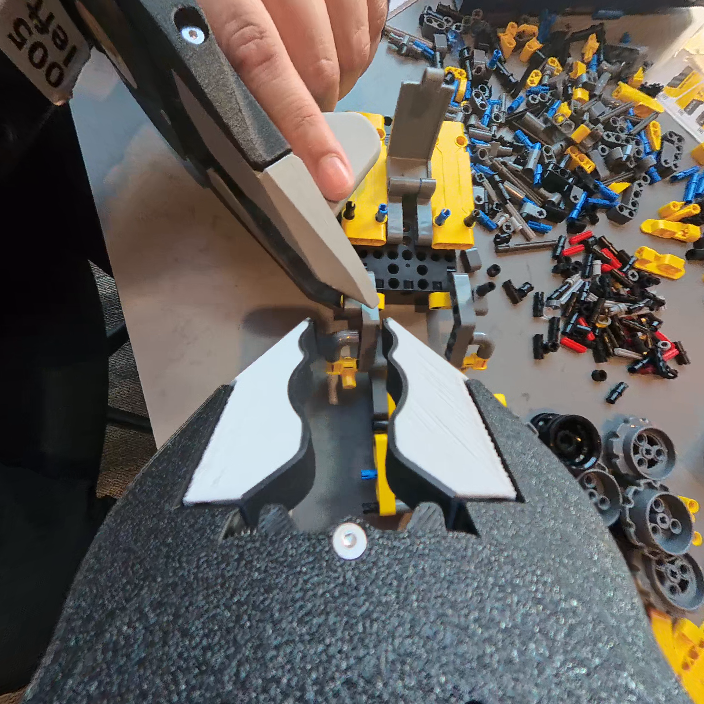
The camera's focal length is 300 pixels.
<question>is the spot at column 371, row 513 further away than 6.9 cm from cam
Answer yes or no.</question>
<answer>Yes</answer>
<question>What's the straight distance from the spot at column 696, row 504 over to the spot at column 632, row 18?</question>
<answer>36.7 cm</answer>
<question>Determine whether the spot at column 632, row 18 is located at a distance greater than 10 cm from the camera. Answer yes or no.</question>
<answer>Yes</answer>
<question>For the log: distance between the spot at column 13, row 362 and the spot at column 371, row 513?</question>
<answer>31.3 cm</answer>
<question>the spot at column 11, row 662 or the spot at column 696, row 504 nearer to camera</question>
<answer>The spot at column 696, row 504</answer>
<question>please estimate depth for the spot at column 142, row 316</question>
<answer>16.3 cm</answer>
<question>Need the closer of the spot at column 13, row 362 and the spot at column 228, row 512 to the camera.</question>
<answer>The spot at column 228, row 512</answer>
